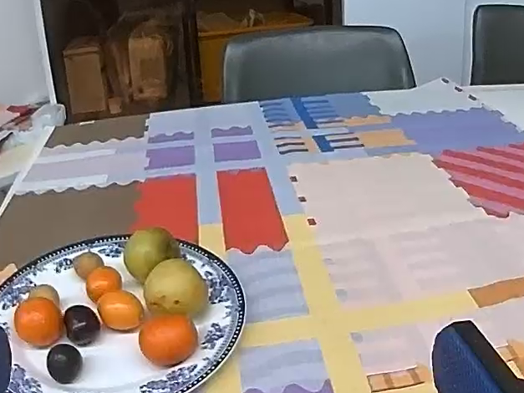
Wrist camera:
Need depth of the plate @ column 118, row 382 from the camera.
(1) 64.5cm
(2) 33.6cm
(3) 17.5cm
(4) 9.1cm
2
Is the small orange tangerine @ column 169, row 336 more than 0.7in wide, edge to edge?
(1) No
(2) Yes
2
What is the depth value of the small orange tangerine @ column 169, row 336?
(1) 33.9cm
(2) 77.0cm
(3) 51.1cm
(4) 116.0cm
1
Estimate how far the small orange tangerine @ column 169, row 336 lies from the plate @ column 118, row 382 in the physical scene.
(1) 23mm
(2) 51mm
2
